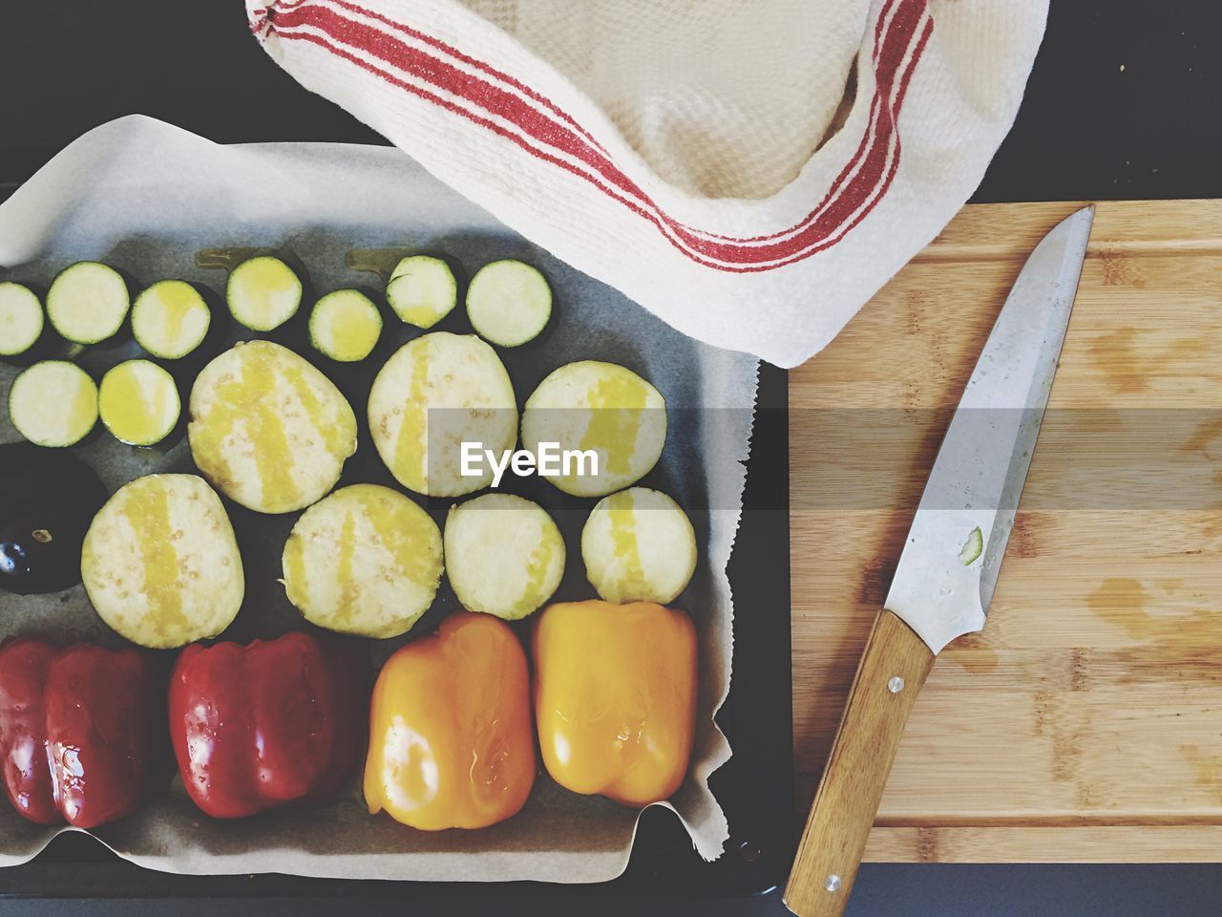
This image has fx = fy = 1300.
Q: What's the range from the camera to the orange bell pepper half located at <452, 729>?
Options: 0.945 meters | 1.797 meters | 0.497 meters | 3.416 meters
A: 0.497 meters
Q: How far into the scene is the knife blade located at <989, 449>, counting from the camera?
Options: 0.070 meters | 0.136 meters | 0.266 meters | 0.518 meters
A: 0.518 meters
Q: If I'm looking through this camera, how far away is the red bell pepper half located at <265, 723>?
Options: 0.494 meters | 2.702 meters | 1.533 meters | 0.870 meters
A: 0.494 meters
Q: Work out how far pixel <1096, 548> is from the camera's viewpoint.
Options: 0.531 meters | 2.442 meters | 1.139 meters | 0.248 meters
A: 0.531 meters
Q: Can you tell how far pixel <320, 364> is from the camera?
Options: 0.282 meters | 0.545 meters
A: 0.545 meters
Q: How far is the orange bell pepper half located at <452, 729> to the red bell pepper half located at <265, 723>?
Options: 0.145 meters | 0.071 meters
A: 0.071 meters
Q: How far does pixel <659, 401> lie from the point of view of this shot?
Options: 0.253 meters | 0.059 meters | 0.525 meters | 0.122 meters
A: 0.525 meters
